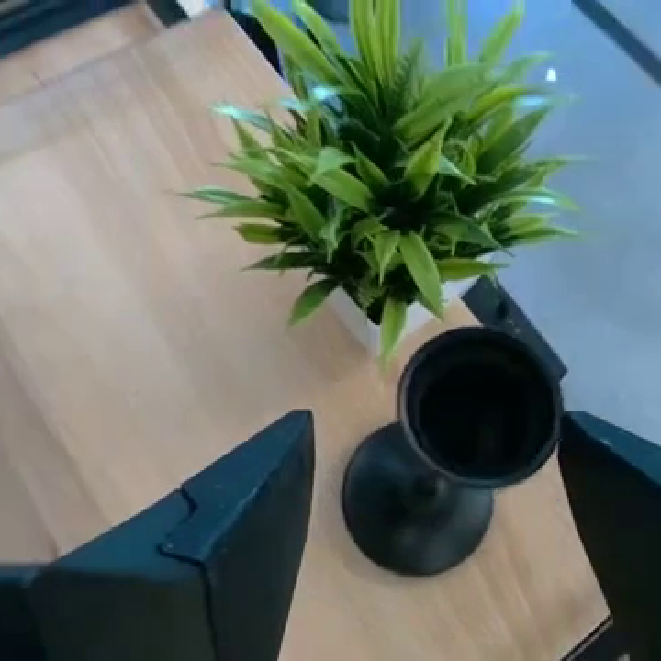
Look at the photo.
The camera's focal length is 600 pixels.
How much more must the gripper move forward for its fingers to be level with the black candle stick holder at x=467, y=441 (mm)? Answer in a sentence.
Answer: Projected onto the approach axis, the distance from the fingertips to the black candle stick holder at x=467, y=441 comes to 18 millimeters.
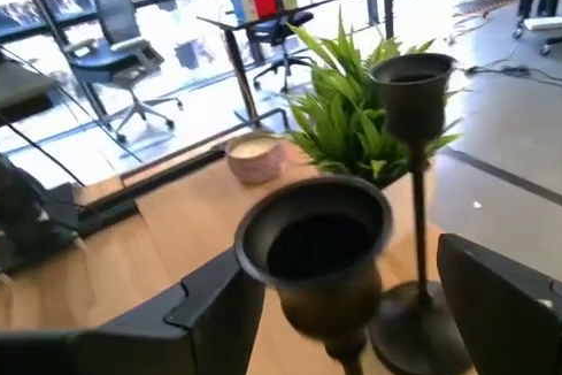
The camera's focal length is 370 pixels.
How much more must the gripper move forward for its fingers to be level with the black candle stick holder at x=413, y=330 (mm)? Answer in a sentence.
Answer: Projected onto the approach axis, the distance from the fingertips to the black candle stick holder at x=413, y=330 comes to 80 millimeters.
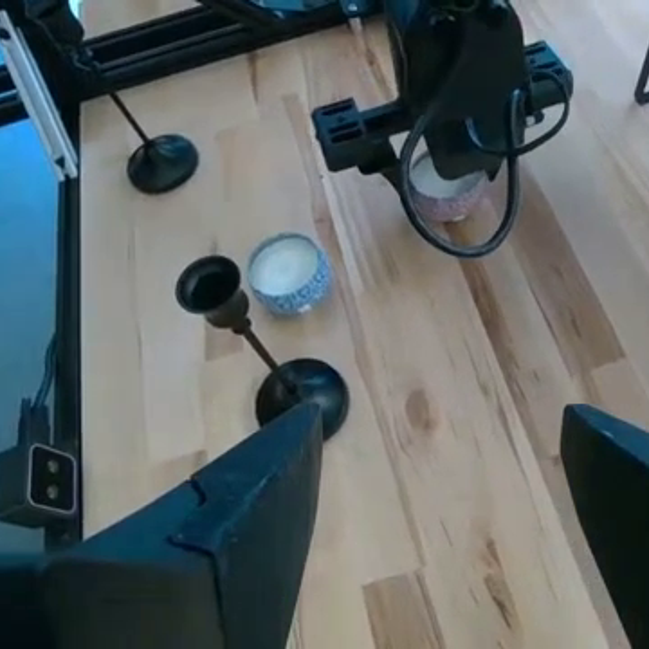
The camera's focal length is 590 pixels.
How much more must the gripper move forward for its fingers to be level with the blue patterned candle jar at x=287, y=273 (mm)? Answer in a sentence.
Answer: Projected onto the approach axis, the distance from the fingertips to the blue patterned candle jar at x=287, y=273 comes to 350 millimeters.
